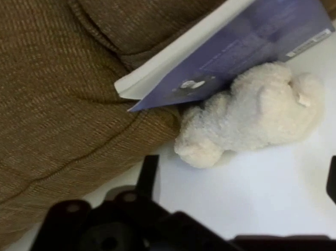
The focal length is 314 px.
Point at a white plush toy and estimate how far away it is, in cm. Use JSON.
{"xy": [250, 110], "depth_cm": 31.3}
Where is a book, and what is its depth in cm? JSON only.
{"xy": [250, 42], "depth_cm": 25.9}
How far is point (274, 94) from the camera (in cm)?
30.8
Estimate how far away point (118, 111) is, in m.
0.30
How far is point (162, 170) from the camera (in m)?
0.46
